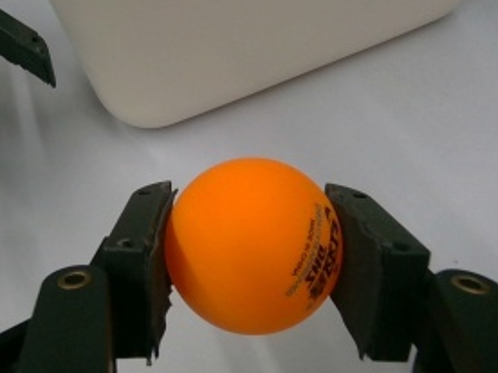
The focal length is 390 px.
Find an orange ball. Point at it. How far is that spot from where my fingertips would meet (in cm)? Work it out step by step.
Where the fingertips would meet: at (239, 206), depth ≈ 11.2 cm
Orange ball: at (253, 242), depth ≈ 6.5 cm
Ahead = object depth − fingertip depth = 6.5 − 11.2 = -4.7 cm
Right of the fingertips ≈ -0.1 cm
Down from the fingertips ≈ 0.3 cm
Total distance = √(ahead² + right² + down²) = √((-4.7)² + (-0.1)² + 0.3²) = 4.7 cm
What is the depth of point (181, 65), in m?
0.190
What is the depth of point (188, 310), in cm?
17.2
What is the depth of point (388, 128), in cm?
21.3
